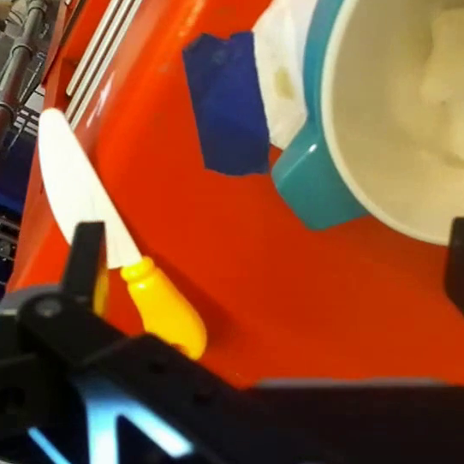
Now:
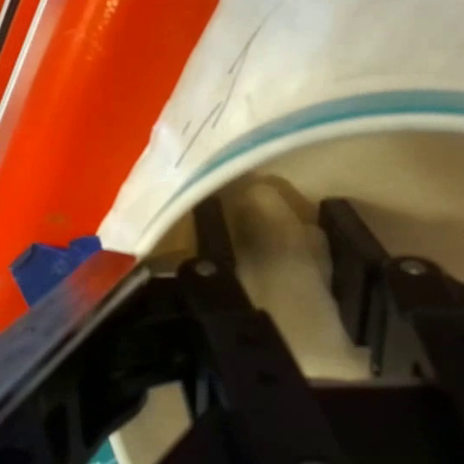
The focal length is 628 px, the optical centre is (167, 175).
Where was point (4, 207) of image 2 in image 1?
[180, 8]
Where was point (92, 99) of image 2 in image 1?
out of view
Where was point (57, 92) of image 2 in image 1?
out of view
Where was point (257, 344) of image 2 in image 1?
on the gripper
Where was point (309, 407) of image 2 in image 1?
on the gripper
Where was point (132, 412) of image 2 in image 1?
on the gripper
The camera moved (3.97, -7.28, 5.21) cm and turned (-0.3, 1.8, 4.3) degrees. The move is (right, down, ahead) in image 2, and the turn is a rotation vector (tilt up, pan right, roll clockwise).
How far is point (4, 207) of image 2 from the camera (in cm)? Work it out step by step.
In image 1: (180, 8)
Lens distortion: small
Corrected for the turn = (180, 8) rotated by (0.3, -1.8, -4.3) degrees = (148, 5)
Parallax in y = 5 - 207 = -202 px
Pixels from centre = 5 - 175 = -170 px
Depth = (focal length * move down - pixels from centre * move ahead) / parallax = (628 * (-7.28) - (-170) * 5.21) / (-202) = (-4571.84 - (-885.7)) / (-202) = -3686.14 / (-202) = 18.2 cm
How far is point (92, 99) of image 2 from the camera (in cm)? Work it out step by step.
In image 1: out of view, so can't triangulate
Depth: about 16.6 cm
